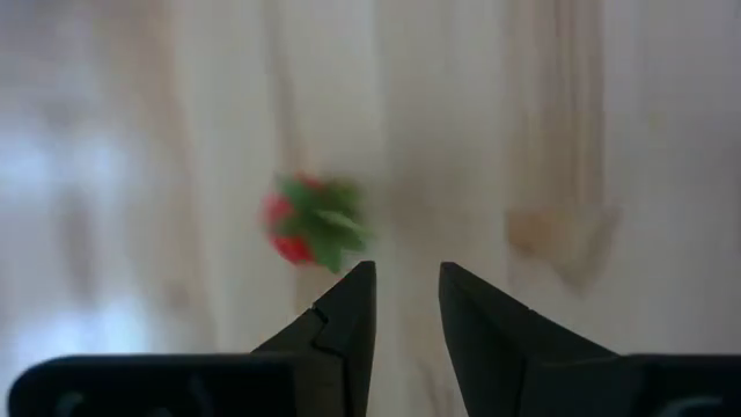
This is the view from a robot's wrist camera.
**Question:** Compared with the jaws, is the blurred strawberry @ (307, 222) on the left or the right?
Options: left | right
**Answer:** left

